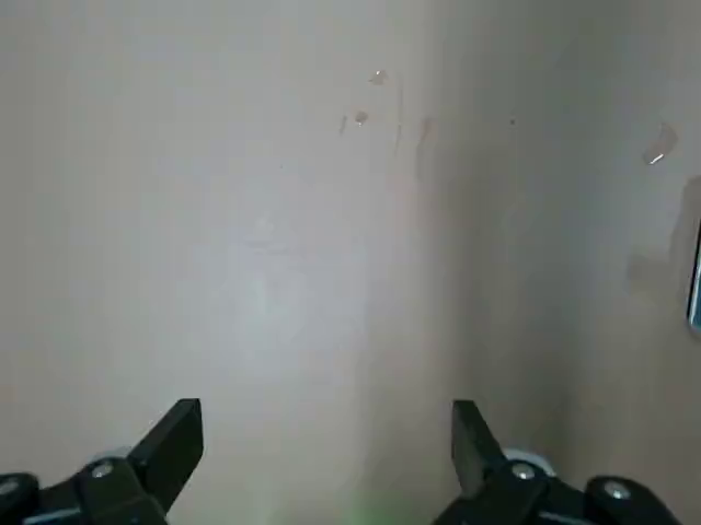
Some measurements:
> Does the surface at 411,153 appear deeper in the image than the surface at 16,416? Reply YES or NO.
NO
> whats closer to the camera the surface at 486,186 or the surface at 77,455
surface at 486,186
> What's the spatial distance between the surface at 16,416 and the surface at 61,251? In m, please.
0.28
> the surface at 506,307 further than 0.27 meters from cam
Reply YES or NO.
YES
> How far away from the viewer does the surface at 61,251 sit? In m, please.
0.59
